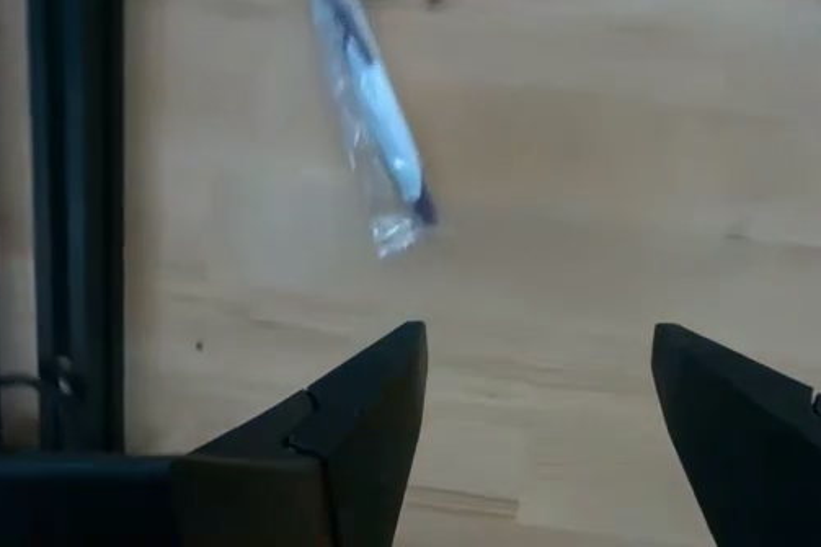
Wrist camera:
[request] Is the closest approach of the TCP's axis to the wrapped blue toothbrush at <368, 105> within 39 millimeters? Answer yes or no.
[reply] No.
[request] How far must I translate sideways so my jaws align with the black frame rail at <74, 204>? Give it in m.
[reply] 0.166 left
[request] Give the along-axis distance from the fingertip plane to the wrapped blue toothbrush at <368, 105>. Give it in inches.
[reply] 4.3
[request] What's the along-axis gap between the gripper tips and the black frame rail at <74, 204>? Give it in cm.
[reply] 9.4
